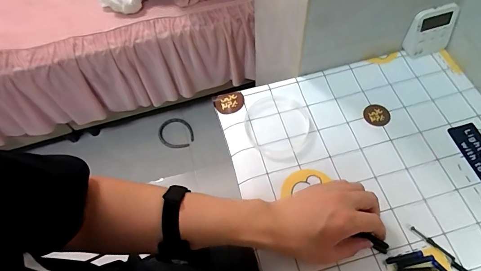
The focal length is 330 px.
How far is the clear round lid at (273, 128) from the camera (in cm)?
51.7
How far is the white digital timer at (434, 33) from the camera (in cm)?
55.2
